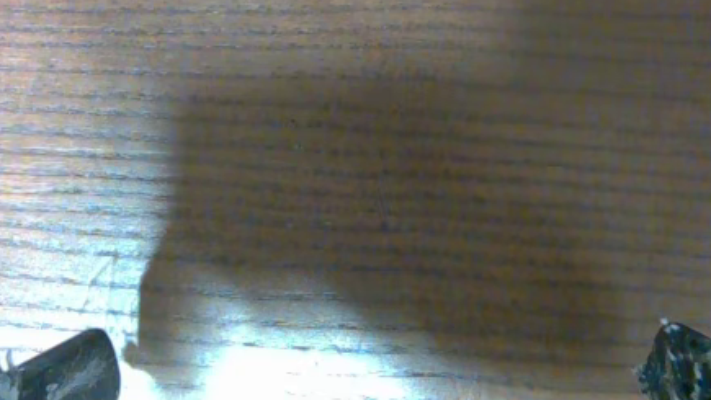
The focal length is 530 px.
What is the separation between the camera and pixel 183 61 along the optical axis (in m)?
0.098

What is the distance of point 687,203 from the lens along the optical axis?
98 mm

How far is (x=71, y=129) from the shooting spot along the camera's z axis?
0.101m

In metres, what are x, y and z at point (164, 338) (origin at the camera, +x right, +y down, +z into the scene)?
(-0.038, 0.028, 0.106)

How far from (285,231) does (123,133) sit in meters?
0.035

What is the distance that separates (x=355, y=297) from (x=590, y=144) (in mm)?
53

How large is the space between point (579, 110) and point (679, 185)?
24mm

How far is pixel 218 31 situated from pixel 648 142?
0.269ft

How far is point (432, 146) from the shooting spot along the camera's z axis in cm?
9.8

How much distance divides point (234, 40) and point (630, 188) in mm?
79

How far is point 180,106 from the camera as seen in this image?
9.9 cm

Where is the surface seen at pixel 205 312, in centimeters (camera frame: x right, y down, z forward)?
(-2.9, 2.2, 10.5)

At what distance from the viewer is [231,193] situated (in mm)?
101

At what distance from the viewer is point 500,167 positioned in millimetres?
99

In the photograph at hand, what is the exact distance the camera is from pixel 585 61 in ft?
0.312

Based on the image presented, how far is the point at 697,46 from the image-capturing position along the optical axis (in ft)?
0.308

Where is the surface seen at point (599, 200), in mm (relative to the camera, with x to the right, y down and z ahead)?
(46, 0, 99)

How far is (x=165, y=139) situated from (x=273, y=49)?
26 millimetres
